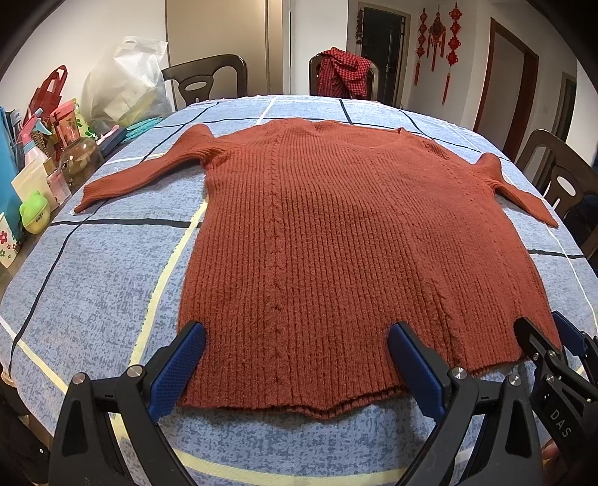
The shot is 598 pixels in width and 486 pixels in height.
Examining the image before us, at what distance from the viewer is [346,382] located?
90 millimetres

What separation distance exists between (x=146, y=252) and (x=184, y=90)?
836mm

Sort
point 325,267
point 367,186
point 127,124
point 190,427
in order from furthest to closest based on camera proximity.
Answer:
point 127,124 > point 367,186 > point 325,267 > point 190,427

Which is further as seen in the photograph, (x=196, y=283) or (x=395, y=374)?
(x=196, y=283)

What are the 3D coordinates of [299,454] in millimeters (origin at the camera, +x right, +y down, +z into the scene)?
(2, 85, 72)

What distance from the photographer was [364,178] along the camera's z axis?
0.679 ft

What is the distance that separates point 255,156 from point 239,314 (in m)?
0.18

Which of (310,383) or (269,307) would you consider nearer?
(310,383)

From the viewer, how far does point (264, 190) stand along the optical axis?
0.17 metres

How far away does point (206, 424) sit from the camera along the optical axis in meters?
0.08

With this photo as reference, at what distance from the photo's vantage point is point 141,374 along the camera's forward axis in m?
0.06

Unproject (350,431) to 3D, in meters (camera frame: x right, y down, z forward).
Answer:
(0.025, 0.077, 0.078)

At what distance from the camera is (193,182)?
211 mm

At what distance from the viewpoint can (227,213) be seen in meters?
0.16

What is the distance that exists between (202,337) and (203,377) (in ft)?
0.07

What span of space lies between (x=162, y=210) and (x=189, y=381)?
15.1 centimetres

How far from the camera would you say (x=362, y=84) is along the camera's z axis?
3.032ft
